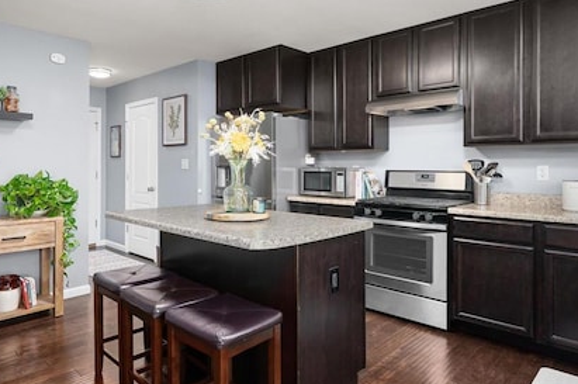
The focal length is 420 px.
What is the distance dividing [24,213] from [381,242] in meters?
2.88

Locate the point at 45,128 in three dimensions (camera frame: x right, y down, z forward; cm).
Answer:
(-217, -56, 353)

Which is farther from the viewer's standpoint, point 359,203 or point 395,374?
point 359,203

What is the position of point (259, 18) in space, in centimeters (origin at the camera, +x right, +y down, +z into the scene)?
(-25, -140, 340)

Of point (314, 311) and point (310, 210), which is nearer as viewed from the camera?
point (314, 311)

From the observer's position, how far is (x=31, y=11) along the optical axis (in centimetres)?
305

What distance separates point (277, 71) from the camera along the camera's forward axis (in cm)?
417

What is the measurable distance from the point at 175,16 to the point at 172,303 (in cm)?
241

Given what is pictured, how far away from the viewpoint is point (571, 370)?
269 cm

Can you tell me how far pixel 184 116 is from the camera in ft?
15.6

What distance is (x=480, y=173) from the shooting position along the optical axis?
3.52 meters

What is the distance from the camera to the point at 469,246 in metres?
3.12

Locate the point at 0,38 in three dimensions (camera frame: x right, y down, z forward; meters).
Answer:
(-2.39, -1.27, 3.25)

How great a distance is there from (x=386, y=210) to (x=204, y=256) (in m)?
1.76

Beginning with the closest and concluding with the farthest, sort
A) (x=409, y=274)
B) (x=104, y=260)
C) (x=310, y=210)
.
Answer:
(x=409, y=274) < (x=310, y=210) < (x=104, y=260)

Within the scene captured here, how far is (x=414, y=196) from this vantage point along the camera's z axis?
4.02 meters

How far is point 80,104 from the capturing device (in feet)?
12.3

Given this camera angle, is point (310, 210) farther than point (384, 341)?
Yes

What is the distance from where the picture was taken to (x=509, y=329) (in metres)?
2.96

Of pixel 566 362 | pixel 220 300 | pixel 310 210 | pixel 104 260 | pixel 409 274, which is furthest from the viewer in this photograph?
pixel 104 260

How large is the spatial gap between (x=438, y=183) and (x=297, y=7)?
1.93m

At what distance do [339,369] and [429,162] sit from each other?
94.7 inches

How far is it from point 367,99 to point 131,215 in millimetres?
2555
